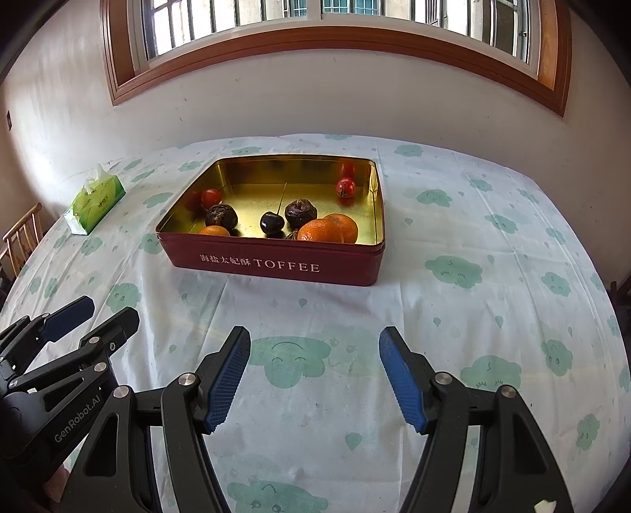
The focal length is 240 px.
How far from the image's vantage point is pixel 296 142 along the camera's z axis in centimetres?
46.4

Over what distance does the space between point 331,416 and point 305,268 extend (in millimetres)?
127

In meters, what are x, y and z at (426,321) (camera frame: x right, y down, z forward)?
(0.099, 0.047, 0.197)

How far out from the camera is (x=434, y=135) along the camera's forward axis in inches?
21.05

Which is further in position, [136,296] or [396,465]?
[136,296]

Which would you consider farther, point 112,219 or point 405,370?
point 112,219

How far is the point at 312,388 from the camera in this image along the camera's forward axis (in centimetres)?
16.6

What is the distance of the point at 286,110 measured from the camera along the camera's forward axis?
1.838 feet

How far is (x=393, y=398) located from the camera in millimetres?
156

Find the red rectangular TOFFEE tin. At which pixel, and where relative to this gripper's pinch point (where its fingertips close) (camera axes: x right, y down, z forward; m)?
[276, 264], offset (-0.036, -0.039, 0.091)

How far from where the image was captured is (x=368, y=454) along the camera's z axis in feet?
0.424

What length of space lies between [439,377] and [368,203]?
27.5cm

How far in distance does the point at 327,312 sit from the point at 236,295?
0.088 m

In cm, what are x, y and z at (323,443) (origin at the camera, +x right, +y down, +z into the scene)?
(0.6, 12.3, 13.7)

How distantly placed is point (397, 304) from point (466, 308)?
0.243 ft

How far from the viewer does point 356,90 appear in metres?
0.492

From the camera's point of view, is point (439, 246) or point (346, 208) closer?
point (439, 246)

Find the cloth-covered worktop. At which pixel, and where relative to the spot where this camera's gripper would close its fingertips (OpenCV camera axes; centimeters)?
(473, 316), offset (15.3, 1.0, 6.7)

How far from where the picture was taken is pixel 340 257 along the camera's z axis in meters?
0.201
